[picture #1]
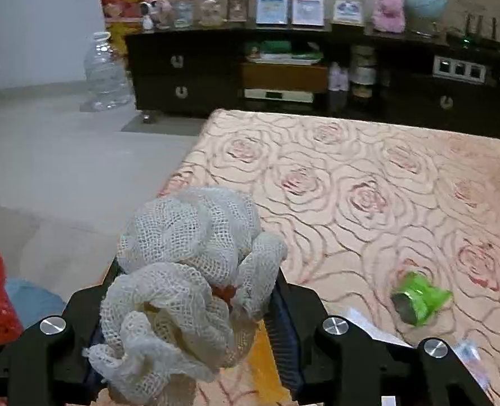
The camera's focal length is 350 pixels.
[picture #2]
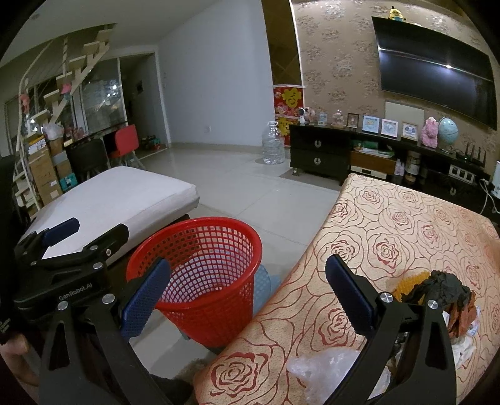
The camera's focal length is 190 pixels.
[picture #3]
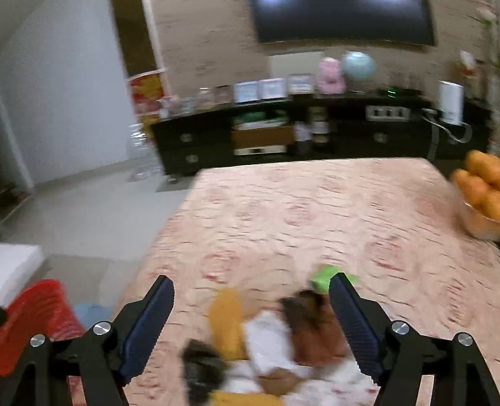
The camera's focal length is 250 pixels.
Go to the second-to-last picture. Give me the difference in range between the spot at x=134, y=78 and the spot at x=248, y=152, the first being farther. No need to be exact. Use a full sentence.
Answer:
Along the optical axis, the spot at x=134, y=78 is offset behind the spot at x=248, y=152 by 34 inches.
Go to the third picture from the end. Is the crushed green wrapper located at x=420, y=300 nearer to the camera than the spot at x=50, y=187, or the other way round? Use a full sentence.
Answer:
Out of the spot at x=50, y=187 and the crushed green wrapper located at x=420, y=300, closest to the camera is the crushed green wrapper located at x=420, y=300.
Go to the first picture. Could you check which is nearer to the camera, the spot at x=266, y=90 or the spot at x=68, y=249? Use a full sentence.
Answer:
The nearer to the camera, of the spot at x=266, y=90 and the spot at x=68, y=249, is the spot at x=68, y=249.
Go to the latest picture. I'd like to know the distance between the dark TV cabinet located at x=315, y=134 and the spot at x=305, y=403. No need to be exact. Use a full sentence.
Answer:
The actual distance between the dark TV cabinet located at x=315, y=134 and the spot at x=305, y=403 is close to 59 inches.
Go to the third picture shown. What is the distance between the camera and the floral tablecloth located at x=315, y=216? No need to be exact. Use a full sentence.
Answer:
The picture puts the floral tablecloth located at x=315, y=216 at a depth of 17 inches.
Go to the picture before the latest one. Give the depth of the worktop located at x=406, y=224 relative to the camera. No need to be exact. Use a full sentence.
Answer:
The distance between the lens and the worktop located at x=406, y=224 is 14 inches.
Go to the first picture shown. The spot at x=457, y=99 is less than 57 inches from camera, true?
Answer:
Yes.
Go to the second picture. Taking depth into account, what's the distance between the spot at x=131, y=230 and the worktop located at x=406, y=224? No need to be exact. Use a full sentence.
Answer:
The estimated distance from the worktop located at x=406, y=224 to the spot at x=131, y=230 is 28 inches.
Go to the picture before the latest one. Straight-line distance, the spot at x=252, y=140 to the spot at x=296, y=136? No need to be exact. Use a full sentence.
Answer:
Measured in 3D, the distance from the spot at x=252, y=140 to the spot at x=296, y=136 is 38 inches.
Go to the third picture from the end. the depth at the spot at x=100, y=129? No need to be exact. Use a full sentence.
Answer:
The range from the camera to the spot at x=100, y=129 is 61 inches.
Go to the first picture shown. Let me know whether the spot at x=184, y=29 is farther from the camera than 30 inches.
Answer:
Yes.
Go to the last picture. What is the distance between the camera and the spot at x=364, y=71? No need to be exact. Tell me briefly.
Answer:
The depth at the spot at x=364, y=71 is 45 inches.
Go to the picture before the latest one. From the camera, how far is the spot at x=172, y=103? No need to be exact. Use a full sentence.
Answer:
Seen from the camera, the spot at x=172, y=103 lies at a depth of 114 inches.
